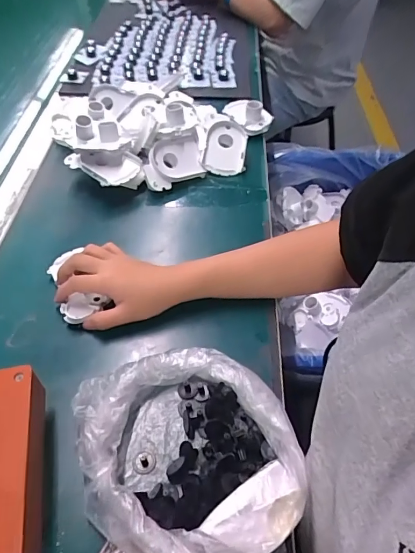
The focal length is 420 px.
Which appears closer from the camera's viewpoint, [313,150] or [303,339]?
[303,339]

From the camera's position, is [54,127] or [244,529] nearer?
[244,529]

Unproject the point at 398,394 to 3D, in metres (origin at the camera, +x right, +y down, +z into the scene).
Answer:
(0.122, 0.075, 0.266)

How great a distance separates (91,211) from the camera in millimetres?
565

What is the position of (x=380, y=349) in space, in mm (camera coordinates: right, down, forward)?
(117, 49, 282)

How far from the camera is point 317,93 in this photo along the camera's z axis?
1.110 meters

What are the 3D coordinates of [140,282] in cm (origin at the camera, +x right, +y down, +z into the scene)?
(-7.1, 0.6, 44.3)

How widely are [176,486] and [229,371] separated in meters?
0.111

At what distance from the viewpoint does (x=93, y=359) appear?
0.436 meters

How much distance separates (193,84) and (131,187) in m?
0.306

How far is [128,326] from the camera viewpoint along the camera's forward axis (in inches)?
17.71

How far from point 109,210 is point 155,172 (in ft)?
0.268

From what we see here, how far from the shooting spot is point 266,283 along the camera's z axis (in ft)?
1.517

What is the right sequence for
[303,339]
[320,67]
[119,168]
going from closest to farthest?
[119,168] → [303,339] → [320,67]

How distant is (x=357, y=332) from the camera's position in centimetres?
30.6

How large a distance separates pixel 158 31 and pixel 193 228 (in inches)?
21.53

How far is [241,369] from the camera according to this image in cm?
40.2

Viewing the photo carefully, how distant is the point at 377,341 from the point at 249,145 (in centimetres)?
42.9

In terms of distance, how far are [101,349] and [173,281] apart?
104 mm

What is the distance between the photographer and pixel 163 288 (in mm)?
449

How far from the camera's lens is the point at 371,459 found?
0.285m

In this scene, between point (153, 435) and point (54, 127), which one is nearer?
point (153, 435)

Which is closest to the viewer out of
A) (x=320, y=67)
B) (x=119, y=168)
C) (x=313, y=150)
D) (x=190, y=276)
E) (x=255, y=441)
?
(x=255, y=441)
